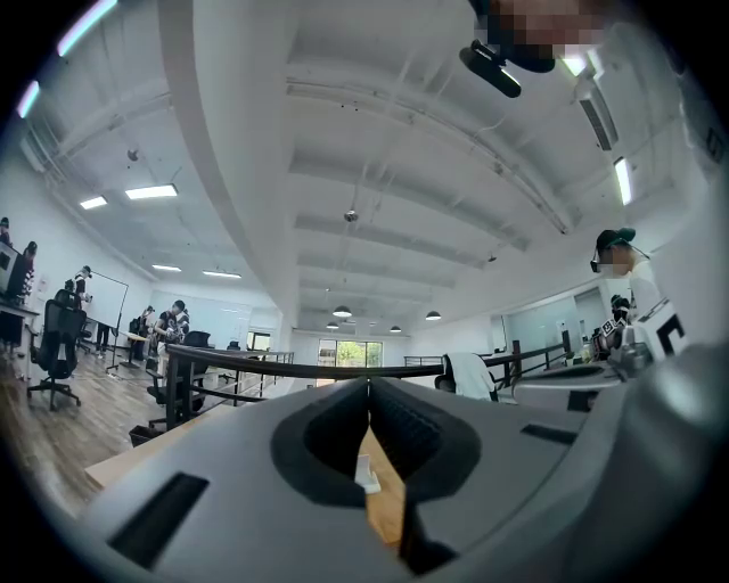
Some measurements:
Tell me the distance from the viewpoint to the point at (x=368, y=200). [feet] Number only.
9.7
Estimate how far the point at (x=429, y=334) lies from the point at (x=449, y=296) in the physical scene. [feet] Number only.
5.0
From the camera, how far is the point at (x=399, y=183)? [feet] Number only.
8.4
